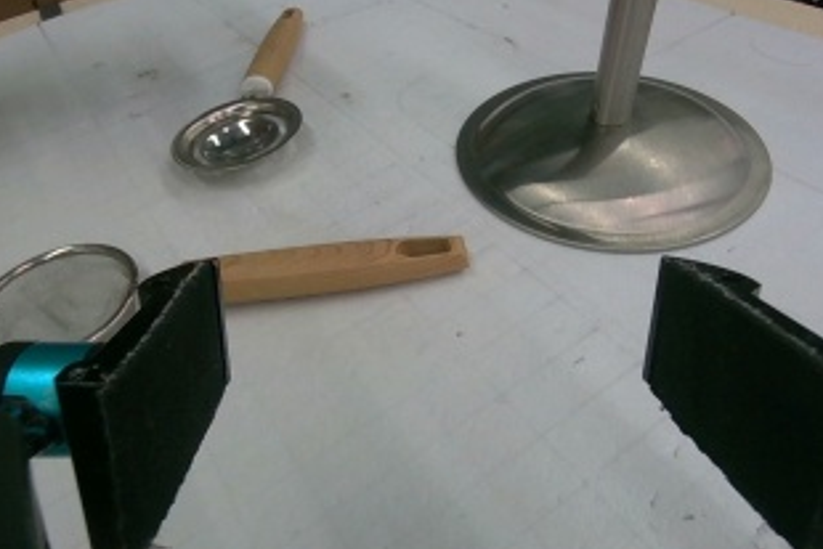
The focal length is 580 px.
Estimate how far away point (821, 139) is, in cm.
27.4
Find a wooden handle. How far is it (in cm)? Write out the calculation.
Position in the image: (303, 271)
Edge pixels: (341, 242), (347, 289)
Size in the image = √((347 − 341)² + (289 − 242)²) = 47 px
Real size ≈ 2.0 cm
Distance from the camera = focal length × real size ÷ size in the image = 580 × 2.0 ÷ 47 = 24.7 cm
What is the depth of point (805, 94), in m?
0.302
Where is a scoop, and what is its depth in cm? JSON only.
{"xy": [245, 128], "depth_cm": 32.4}
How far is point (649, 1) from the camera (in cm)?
23.2
